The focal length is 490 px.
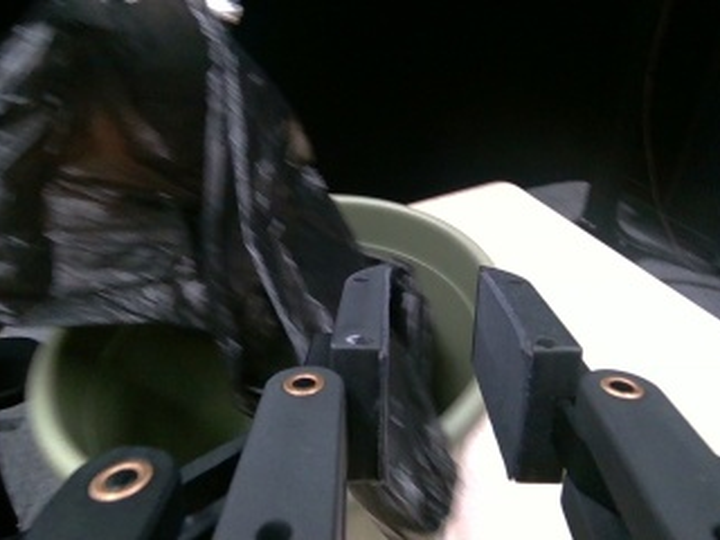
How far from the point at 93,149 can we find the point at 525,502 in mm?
344

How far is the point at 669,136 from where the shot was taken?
4.858 ft

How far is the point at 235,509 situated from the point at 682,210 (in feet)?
6.112

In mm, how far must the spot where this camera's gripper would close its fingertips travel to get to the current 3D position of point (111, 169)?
136

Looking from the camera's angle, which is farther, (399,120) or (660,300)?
(399,120)

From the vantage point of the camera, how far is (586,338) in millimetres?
466

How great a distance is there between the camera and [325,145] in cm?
135.9

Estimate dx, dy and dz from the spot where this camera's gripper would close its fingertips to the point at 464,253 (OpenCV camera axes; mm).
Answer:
(43, -16, 152)

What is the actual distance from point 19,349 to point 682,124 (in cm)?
170.6

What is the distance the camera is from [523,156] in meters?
1.586

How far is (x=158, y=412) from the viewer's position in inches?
11.07

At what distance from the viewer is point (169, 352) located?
0.973 ft

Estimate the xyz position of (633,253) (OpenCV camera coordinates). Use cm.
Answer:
(95.5, -5.9, 165.5)

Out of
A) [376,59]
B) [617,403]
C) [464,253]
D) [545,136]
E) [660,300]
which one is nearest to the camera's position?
[617,403]

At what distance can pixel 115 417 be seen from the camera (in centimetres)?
25.3

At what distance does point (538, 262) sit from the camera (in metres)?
0.572

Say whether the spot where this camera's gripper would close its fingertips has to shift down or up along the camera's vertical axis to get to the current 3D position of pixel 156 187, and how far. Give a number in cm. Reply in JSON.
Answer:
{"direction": "up", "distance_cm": 3.8}

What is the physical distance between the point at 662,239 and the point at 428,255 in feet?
5.552

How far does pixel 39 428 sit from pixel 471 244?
20.9 cm

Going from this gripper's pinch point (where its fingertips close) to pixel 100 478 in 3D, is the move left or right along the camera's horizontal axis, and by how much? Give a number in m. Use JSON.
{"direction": "left", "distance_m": 0.044}

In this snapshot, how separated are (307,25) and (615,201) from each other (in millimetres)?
1148

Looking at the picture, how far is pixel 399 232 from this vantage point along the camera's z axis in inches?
12.03

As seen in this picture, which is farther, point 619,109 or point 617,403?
point 619,109

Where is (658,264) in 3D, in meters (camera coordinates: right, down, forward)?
(1.027, -0.020, 1.625)

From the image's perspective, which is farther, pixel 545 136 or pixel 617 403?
pixel 545 136

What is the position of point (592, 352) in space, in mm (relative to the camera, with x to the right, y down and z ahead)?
(221, 78, 452)

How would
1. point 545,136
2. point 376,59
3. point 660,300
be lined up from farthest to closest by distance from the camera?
1. point 545,136
2. point 376,59
3. point 660,300
